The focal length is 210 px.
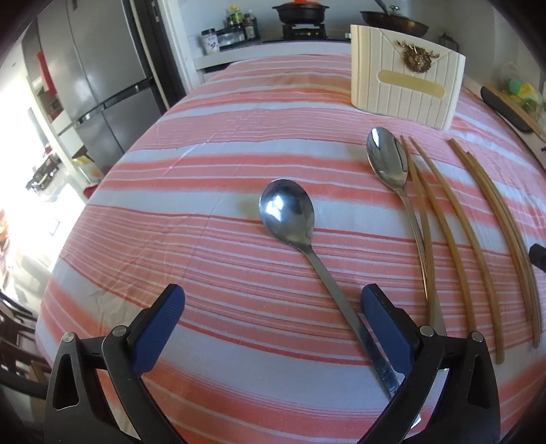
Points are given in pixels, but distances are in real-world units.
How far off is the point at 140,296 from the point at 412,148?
28.7cm

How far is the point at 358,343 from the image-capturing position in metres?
0.092

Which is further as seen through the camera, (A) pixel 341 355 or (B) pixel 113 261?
(B) pixel 113 261

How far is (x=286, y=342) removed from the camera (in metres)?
0.099

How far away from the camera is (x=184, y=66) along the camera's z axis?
0.549 meters

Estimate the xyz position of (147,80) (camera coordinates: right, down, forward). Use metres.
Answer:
(-0.499, -0.586, 0.587)

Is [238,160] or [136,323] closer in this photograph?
[136,323]

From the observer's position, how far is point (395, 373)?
0.250 feet

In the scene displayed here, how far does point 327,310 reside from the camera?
0.106 metres

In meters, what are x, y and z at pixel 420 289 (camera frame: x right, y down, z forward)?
(0.092, 0.039, 0.102)

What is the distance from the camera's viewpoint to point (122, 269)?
5.43 inches

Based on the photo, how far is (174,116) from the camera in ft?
1.013

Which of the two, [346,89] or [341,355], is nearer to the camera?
[341,355]

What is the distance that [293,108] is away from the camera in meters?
0.251

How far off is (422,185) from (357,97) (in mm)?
162

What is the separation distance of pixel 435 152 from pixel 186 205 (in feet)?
0.870

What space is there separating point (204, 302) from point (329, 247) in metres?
0.085
